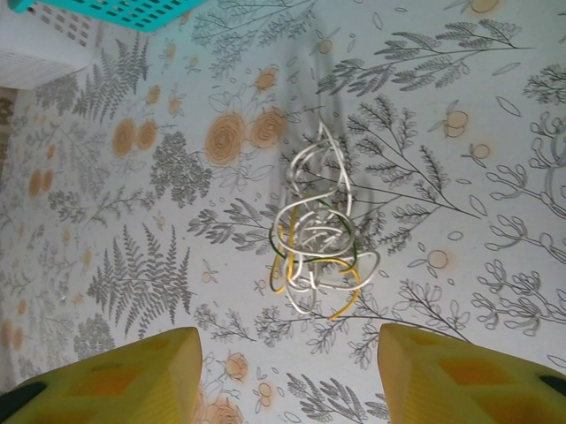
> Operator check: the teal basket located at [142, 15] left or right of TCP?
Left!
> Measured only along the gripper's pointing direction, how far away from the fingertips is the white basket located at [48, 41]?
Around 12.9 in to go.
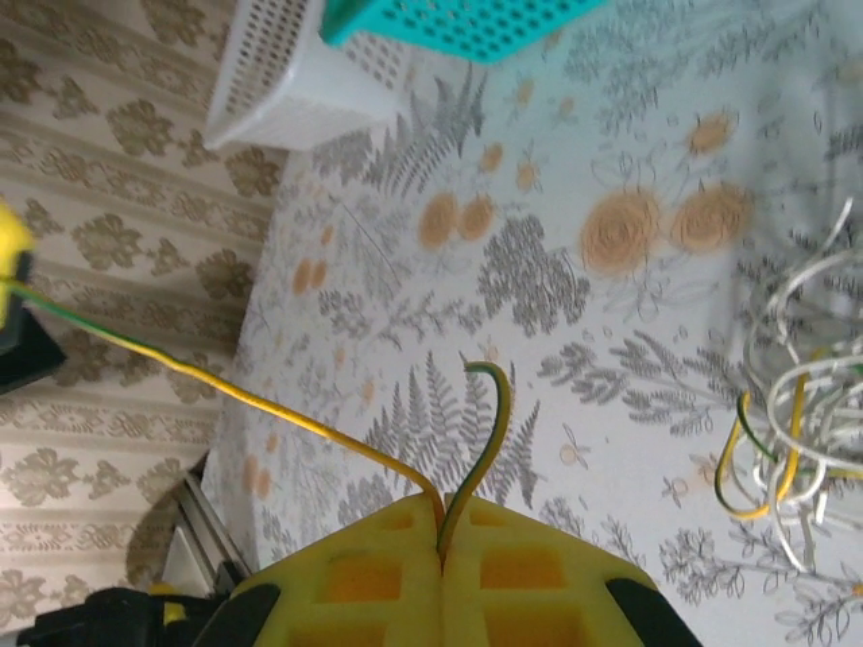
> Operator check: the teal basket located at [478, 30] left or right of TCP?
Right!
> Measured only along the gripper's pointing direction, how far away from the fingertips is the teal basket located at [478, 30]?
Around 10.7 in to go.
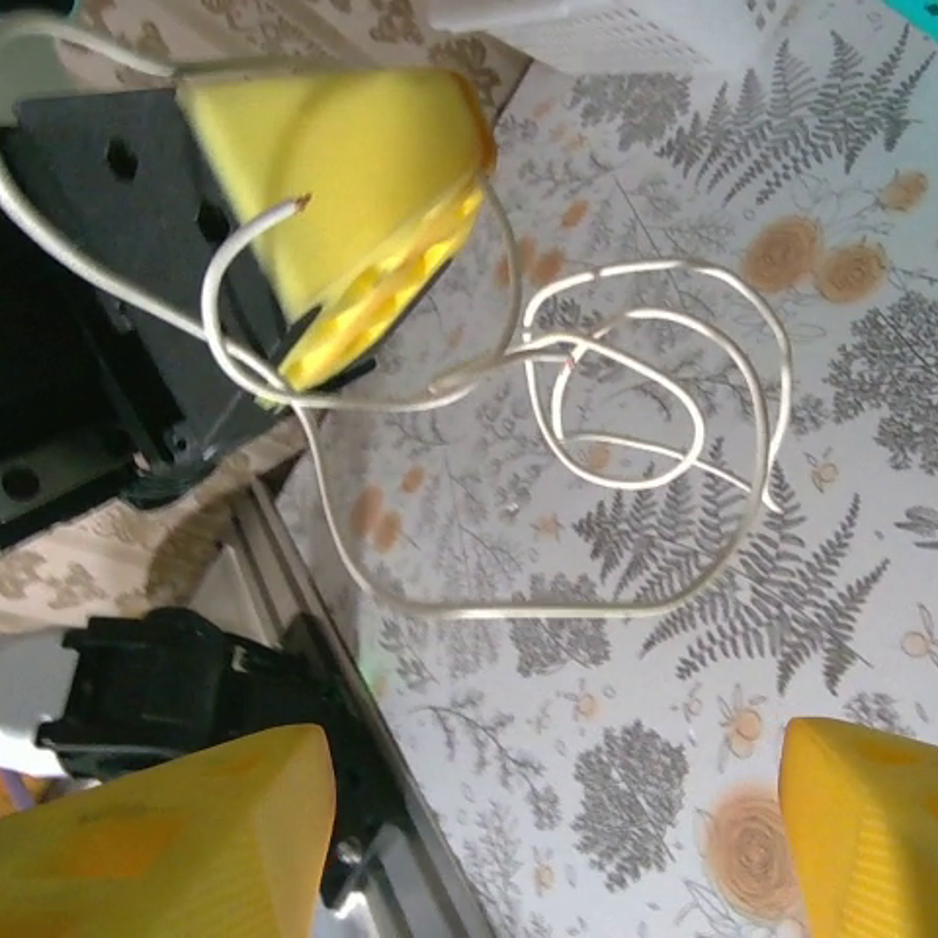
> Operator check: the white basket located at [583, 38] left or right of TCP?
Right!
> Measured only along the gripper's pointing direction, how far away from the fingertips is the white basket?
Around 16.6 in to go.
